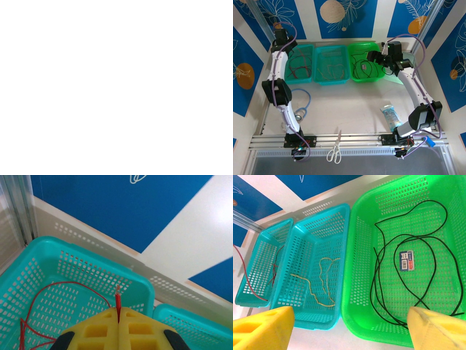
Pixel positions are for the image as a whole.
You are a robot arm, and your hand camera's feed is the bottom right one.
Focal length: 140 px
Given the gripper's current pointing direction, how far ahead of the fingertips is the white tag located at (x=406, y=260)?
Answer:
In the pointing direction, the distance still to close between the jaws and the white tag located at (x=406, y=260) is 26.3 cm.
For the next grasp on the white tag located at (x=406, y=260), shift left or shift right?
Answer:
To line up with the white tag located at (x=406, y=260), the gripper must shift right.
